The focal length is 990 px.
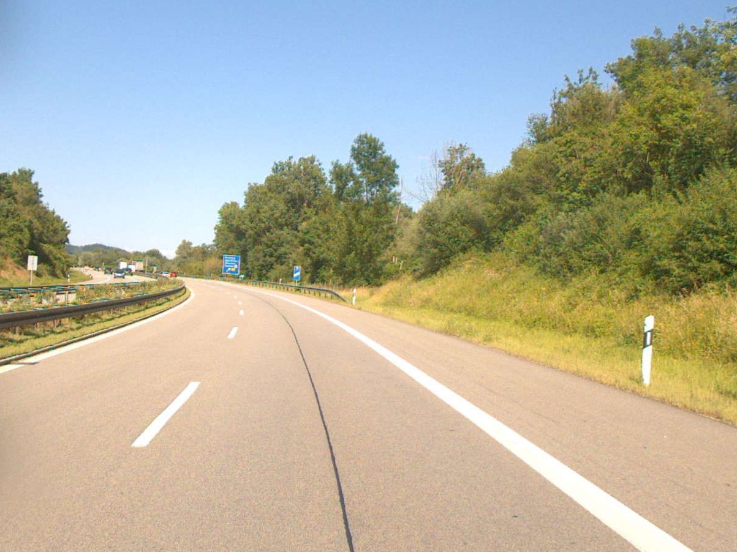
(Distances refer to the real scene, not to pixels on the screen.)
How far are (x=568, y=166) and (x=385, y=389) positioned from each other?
109 feet

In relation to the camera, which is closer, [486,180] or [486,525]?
[486,525]

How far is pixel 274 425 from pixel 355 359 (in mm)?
8620

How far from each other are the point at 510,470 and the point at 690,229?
66.2 feet

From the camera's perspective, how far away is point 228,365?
702 inches

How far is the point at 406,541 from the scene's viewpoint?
5.77 m

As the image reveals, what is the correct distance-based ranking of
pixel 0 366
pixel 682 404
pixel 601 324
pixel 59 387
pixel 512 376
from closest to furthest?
pixel 682 404, pixel 59 387, pixel 512 376, pixel 0 366, pixel 601 324

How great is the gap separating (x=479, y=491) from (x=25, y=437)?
4.80 meters

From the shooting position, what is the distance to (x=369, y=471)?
8040 mm

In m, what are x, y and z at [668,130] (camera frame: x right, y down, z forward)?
(11.04, -5.12, 37.04)

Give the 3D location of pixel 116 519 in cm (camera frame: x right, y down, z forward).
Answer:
(-163, 151, 634)

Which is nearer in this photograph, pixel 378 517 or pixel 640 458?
pixel 378 517

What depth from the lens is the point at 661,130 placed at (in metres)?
35.9

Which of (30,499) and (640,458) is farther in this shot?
(640,458)

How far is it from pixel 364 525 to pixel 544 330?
26.6 meters

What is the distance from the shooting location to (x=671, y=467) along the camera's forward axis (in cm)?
828

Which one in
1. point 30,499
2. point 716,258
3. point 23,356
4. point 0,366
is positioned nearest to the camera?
point 30,499

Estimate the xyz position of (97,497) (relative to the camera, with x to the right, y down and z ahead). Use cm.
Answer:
(-193, 151, 696)

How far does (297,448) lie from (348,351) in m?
12.3

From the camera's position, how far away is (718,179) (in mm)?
27897

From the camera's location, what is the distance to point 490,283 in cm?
4736

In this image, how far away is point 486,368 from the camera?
57.6 ft

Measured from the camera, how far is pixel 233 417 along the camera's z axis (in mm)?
11142
